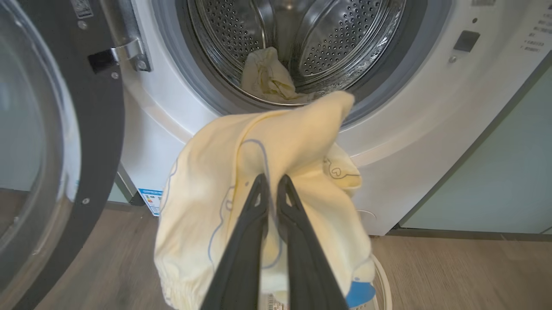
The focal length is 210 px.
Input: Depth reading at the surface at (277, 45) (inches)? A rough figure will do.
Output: From where the picture was taken, the surface at (277, 45) is about 22 in away.
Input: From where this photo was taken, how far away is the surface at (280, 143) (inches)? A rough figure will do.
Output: The camera is separated from the surface at (280, 143) by 4 in.
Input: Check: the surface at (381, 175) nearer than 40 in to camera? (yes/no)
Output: yes
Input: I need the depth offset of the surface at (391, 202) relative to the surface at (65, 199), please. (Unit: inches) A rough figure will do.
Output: Relative to the camera, the surface at (391, 202) is deeper than the surface at (65, 199) by 11 in.
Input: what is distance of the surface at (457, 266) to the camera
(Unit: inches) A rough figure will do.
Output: Relative to the camera, the surface at (457, 266) sits at a depth of 21 in.
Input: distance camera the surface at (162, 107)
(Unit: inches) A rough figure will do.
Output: The photo places the surface at (162, 107) at a depth of 13 in.
